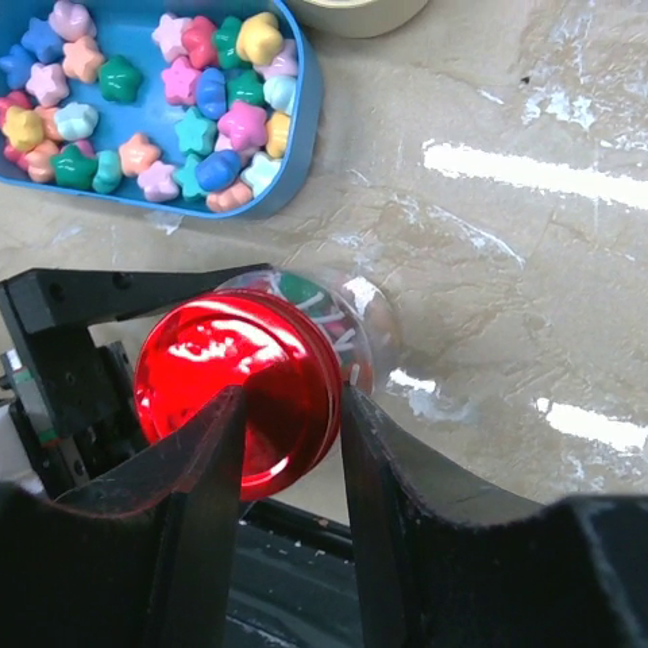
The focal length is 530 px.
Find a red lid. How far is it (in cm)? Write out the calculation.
Position in the image: (247, 338)
Edge pixels: (154, 330), (330, 442)
Size in the image = √((330 − 154)² + (442 − 330)²) = 209 px
Physical size ≈ 6.4 cm
Depth = focal length × physical size / size in the image = 530 × 6.4 / 209 = 16.2 cm
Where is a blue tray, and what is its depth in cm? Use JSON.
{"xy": [127, 23], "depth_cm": 28.1}
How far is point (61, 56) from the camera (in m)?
0.294
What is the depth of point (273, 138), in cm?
25.4
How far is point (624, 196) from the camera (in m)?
0.229
